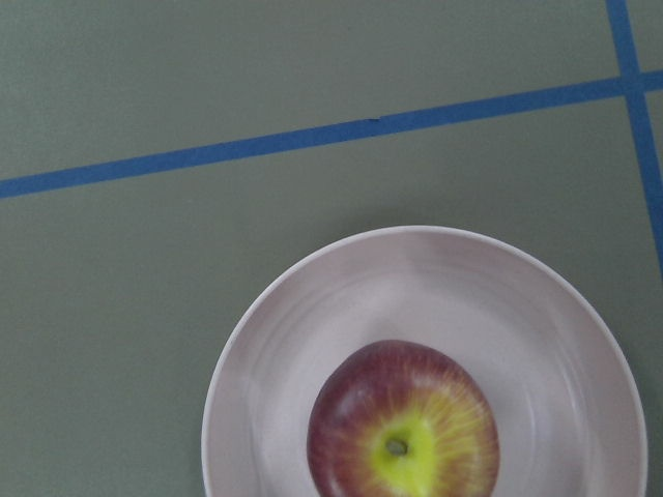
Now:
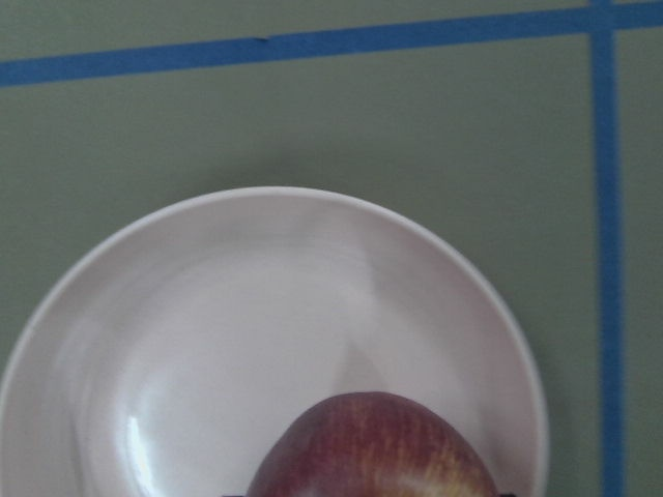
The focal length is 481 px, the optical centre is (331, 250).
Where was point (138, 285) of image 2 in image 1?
[298, 310]
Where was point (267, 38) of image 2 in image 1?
[379, 118]
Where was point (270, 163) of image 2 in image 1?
[389, 209]
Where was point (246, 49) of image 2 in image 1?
[363, 127]
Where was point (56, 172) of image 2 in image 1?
[229, 231]
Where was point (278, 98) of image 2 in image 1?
[390, 161]
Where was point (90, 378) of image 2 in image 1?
[265, 387]
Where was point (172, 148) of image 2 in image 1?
[314, 205]
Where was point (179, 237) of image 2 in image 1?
[329, 270]
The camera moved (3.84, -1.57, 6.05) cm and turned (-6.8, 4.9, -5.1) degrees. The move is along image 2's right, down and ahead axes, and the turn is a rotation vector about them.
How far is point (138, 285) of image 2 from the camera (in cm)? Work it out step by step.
Same point in image 1: (298, 310)
Lens distortion: small
Without the rotation = (298, 310) rotated by (6.8, -4.9, 5.1) degrees = (254, 248)
Shift in x = 254 - 138 = 116 px
Pixels from centre = 254 - 331 = -77 px
Depth = (focal length × move right - pixels from centre × move ahead) / shift = (481 × 3.84 - (-77) × 6.05) / 116 = (1847.04 - (-465.85)) / 116 = 2312.89 / 116 = 19.9 cm
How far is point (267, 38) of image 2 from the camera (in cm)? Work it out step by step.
Same point in image 1: (379, 118)
Lens distortion: small
Without the rotation = (379, 118) rotated by (6.8, -4.9, 5.1) degrees = (353, 58)
Shift in x = 353 - 267 = 86 px
Pixels from centre = 353 - 331 = 22 px
Depth = (focal length × move right - pixels from centre × move ahead) / shift = (481 × 3.84 - 22 × 6.05) / 86 = (1847.04 - 133.1) / 86 = 1713.94 / 86 = 19.9 cm
